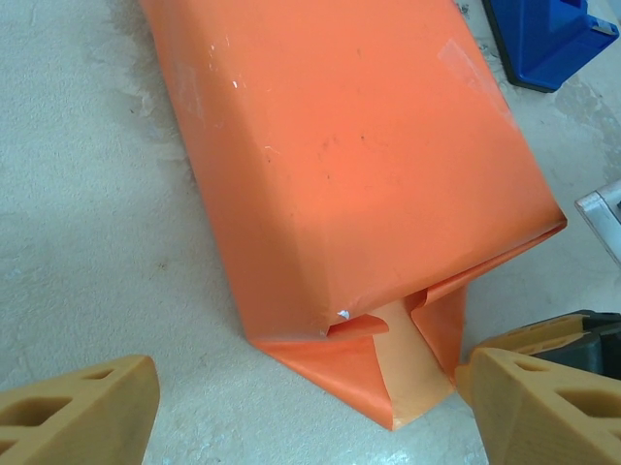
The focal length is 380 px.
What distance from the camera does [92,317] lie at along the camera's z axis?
0.157m

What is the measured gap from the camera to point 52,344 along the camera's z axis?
149 millimetres

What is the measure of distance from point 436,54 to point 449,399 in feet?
0.612

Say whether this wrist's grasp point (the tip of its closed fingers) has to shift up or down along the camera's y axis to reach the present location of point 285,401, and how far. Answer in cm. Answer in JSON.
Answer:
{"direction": "down", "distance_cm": 4.7}

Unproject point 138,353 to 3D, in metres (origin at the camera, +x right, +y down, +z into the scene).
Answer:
(-0.072, 0.052, 0.160)

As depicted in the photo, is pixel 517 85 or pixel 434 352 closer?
pixel 434 352

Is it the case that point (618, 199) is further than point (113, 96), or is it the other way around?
point (113, 96)

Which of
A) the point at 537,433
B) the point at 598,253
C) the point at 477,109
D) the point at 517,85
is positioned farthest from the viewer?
the point at 517,85

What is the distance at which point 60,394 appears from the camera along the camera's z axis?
71mm

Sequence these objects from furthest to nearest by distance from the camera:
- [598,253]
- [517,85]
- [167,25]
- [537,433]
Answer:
[517,85] > [598,253] > [167,25] > [537,433]

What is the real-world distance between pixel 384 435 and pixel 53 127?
0.221 metres

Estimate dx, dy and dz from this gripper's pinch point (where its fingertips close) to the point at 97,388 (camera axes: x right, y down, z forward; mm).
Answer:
(-42, -3, -20)

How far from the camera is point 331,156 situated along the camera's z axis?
0.464 feet

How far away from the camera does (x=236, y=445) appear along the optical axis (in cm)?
16.4

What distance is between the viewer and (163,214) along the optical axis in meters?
0.182

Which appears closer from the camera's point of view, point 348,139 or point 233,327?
point 348,139

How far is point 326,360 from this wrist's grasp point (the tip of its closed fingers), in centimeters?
9.9

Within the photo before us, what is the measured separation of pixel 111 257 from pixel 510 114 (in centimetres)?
21.2

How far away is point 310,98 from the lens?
14.6 cm

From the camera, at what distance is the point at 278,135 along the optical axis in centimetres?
13.6

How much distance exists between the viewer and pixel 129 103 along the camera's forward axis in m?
0.192

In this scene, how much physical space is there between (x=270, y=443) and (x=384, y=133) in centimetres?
14.6

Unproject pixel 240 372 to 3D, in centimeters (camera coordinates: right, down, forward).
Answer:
(-3.1, 6.6, 17.4)

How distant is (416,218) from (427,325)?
0.315 feet

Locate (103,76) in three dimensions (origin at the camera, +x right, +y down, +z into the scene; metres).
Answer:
(-0.104, -0.079, 0.191)

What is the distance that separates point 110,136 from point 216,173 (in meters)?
0.068

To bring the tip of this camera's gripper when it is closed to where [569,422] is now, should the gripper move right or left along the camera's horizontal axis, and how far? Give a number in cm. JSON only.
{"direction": "right", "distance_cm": 4.1}
